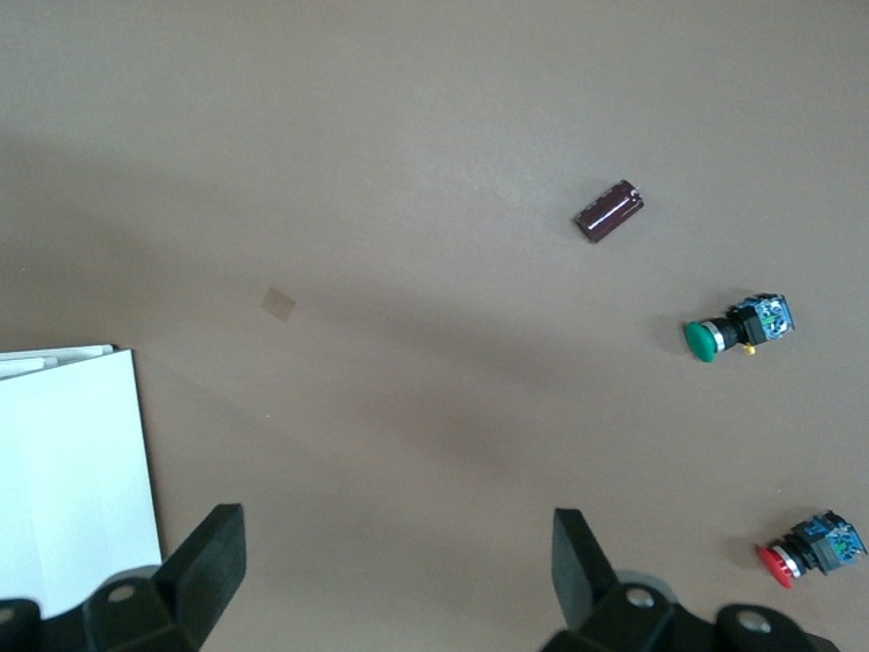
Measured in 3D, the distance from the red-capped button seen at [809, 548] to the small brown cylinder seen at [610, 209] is three hundred fifty-seven millimetres.
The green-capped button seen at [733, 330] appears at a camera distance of four hundred forty-nine millimetres.
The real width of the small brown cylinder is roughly thirty millimetres.
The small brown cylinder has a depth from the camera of four hundred forty-four millimetres.
